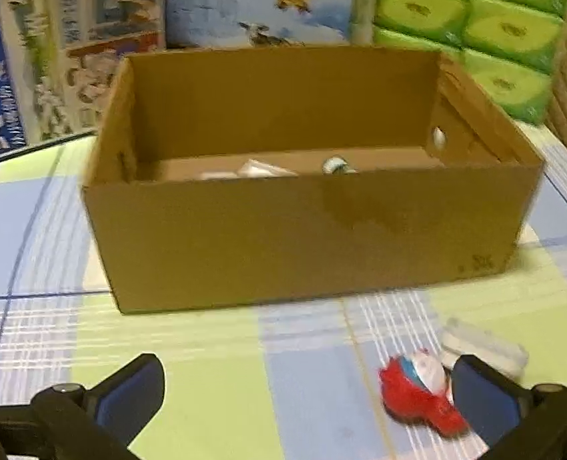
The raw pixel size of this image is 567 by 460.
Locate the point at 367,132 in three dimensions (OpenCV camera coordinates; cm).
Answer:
(9.3, -11.0, 54.9)

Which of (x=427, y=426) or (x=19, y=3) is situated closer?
(x=427, y=426)

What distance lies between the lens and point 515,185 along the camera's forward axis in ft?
1.14

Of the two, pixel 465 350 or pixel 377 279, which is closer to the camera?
pixel 465 350

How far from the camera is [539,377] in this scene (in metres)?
0.34

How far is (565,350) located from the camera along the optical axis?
0.36 meters

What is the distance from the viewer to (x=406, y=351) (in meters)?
0.37

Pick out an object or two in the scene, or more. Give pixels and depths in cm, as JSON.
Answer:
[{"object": "open cardboard box", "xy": [316, 238], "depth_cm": 35.3}]

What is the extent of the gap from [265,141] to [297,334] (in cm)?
24.3

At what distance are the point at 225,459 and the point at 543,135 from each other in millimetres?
587

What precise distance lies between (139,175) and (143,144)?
3.5cm

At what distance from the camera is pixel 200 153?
54.0 cm

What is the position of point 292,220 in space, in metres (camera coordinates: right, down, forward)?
(0.006, -0.007, 0.337)

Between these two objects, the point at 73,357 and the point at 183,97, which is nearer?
the point at 73,357

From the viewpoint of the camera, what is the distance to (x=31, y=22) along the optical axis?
45.1 cm

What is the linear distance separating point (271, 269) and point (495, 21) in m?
0.46

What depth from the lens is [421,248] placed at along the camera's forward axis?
1.243 feet

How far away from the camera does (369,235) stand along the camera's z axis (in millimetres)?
360
